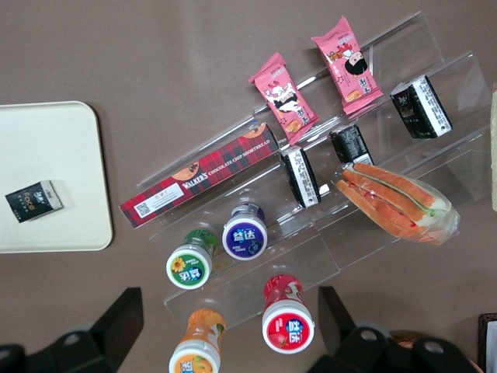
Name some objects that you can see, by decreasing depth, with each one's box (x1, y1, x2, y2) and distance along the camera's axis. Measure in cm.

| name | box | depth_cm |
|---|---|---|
| white tray | [0, 101, 113, 253] | 51.6 |
| small black package | [5, 180, 63, 222] | 50.6 |
| pink snack packet | [248, 53, 319, 145] | 42.4 |
| pink snack packet | [311, 16, 383, 115] | 41.2 |
| red plaid cookie box | [120, 124, 279, 228] | 39.5 |
| small black package | [280, 145, 321, 207] | 37.1 |
| small black package | [329, 124, 374, 165] | 35.9 |
| small black package | [391, 75, 452, 138] | 35.0 |
| orange bottle | [169, 309, 226, 373] | 32.3 |
| wrapped sandwich | [337, 163, 460, 245] | 26.9 |

